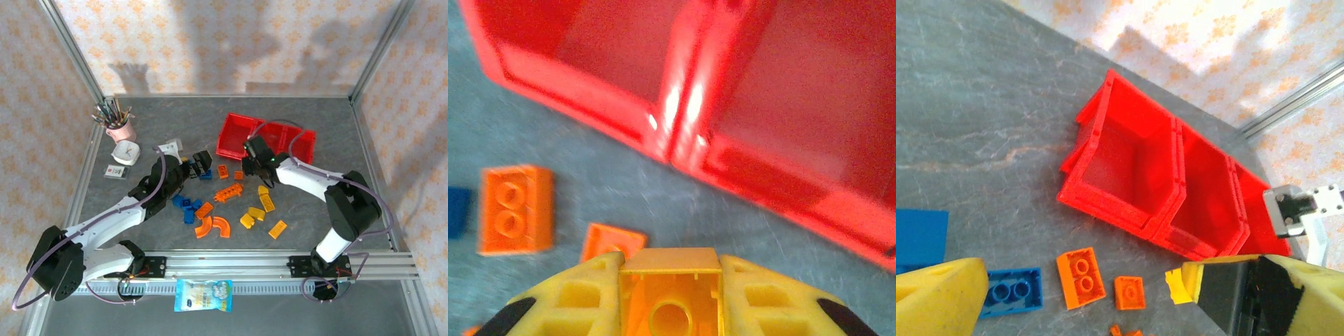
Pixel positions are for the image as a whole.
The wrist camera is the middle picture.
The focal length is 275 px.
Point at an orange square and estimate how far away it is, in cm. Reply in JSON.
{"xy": [613, 245], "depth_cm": 15.4}
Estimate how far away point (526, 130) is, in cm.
18.3
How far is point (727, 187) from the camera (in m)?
0.134
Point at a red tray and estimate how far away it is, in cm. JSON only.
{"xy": [679, 140], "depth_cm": 12.4}
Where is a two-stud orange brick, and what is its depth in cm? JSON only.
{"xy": [515, 210], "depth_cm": 15.4}
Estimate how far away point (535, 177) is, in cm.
15.4
